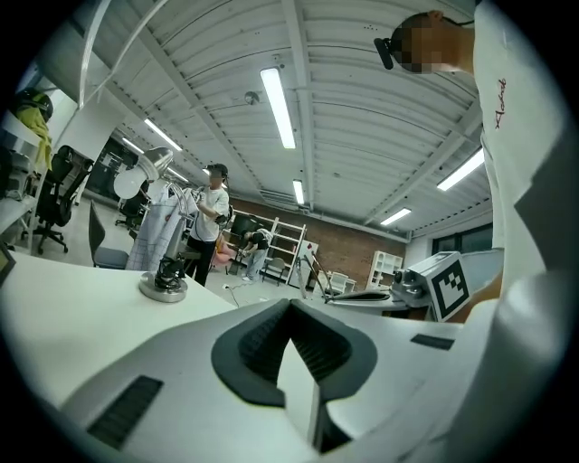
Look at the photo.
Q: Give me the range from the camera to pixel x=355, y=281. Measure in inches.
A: 159.5 in
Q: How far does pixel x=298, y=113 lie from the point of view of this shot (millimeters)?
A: 1626 mm
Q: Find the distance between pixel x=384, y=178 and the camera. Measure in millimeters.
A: 2271 mm
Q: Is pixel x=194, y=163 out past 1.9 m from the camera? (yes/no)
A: Yes
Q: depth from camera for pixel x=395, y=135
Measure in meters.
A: 1.360 m
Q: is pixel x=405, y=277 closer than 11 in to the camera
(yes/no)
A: Yes
